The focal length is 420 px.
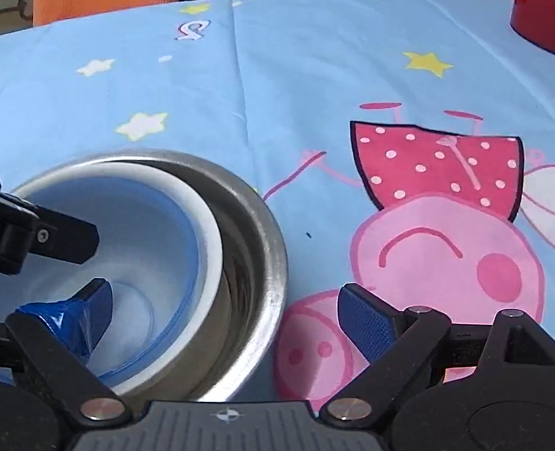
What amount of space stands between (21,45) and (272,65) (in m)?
0.341

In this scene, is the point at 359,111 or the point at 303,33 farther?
the point at 303,33

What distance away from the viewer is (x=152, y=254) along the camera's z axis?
0.539 ft

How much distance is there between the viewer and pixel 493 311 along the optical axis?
18.0 centimetres

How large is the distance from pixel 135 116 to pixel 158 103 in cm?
2.2

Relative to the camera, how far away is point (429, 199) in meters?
0.230

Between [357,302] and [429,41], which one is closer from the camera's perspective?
[357,302]

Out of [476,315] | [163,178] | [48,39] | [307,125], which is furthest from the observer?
[48,39]

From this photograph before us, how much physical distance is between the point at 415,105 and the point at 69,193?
9.76 inches

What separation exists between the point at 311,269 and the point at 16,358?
144 mm

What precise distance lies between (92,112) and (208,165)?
7.68 inches

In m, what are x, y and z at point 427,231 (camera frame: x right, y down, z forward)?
(0.080, 0.005, 0.214)

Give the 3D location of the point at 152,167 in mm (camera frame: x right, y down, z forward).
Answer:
(-48, -22, 156)

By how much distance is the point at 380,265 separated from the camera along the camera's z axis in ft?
0.659

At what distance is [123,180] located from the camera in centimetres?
15.6

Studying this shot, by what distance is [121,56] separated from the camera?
37.5 centimetres

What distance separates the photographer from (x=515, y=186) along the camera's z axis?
23.6 cm

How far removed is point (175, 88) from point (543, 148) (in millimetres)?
293

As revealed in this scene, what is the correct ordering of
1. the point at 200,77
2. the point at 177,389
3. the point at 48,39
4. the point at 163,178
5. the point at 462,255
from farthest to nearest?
the point at 48,39 → the point at 200,77 → the point at 462,255 → the point at 163,178 → the point at 177,389

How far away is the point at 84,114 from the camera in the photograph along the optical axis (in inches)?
11.95

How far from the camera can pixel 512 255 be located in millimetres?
200

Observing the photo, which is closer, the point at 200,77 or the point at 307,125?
the point at 307,125

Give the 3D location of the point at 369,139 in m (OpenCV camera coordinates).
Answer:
(0.061, -0.056, 0.270)
